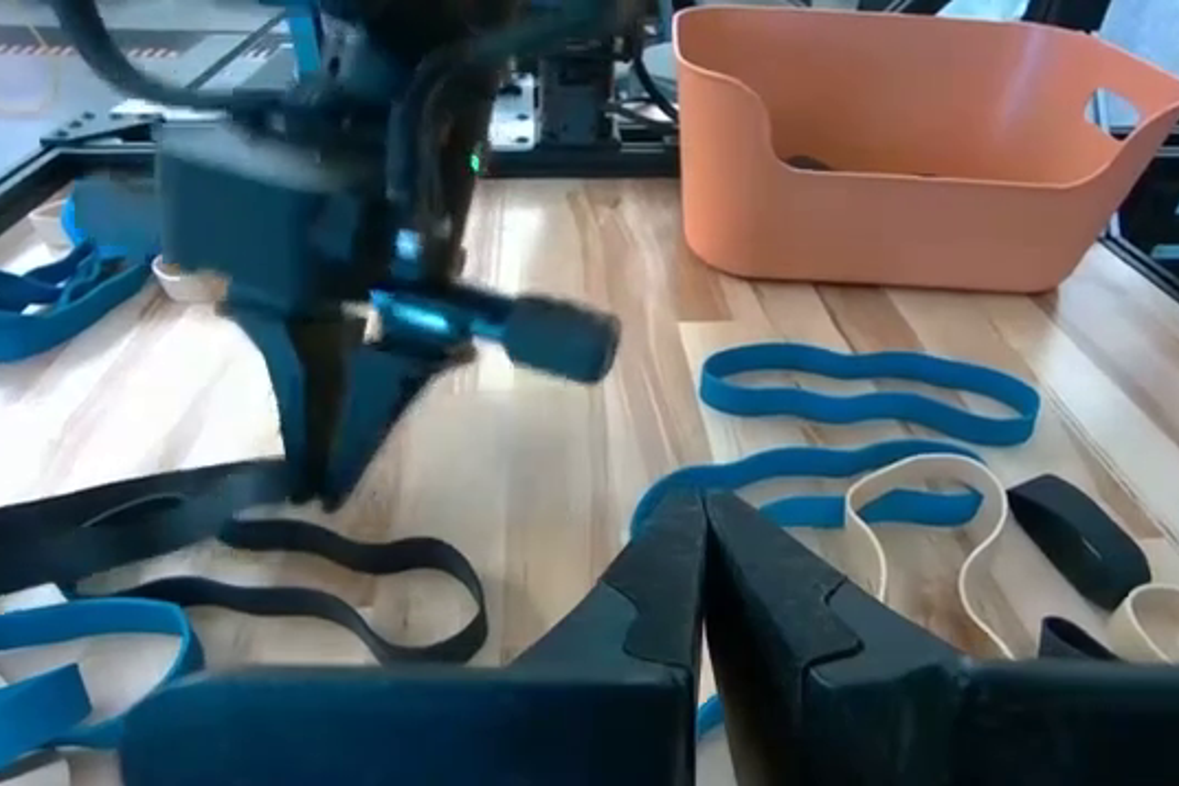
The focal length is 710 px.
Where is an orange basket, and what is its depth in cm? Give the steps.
Position in the image: (971, 187)
Edge pixels: (682, 137), (1147, 163)
Size in pixels = √((1147 - 682)² + (163 - 137)²) = 466 px
Real size ≈ 25.3 cm
Distance = focal length · real size / size in pixels = 710 · 25.3 / 466 = 38.5 cm
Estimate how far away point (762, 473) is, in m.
0.30
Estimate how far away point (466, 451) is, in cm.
30.8
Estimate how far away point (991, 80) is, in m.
0.51
